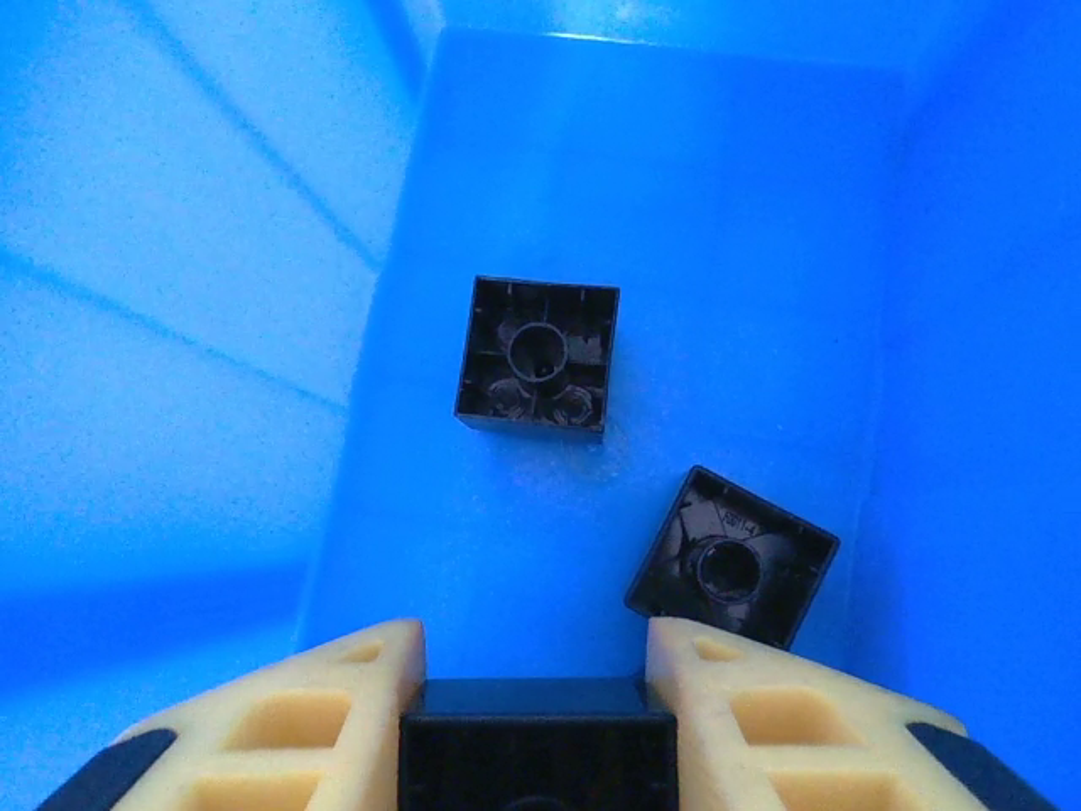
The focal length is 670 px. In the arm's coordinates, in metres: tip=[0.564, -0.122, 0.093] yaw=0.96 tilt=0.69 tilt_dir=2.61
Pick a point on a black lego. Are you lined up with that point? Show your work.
Black lego: pixel (537, 735)
Going straight down, the gripper lands at: (536, 658)
Offset right in the picture ≈ 0.002 m
Offset up in the picture ≈ -0.006 m
Picture right, in the arm's axes = (cos(yaw), sin(yaw)) = (cos(0.96), sin(0.96)) = (0.574, 0.819)
Picture up, in the arm's axes = (-sin(yaw), cos(yaw)) = (-0.819, 0.574)
Move = offset right · picture right + offset up · picture up = 0.002 · (0.574, 0.819) + (-0.006) · (-0.819, 0.574) = (0.006, -0.002) m
New position = tip + move = (0.564, -0.122) + (0.006, -0.002) = (0.570, -0.124) m
Length of the move = √(0.006² + (-0.002)²) = 0.006 m
Lined up (within 0.02 m)? 0.006 < 0.02, so yes
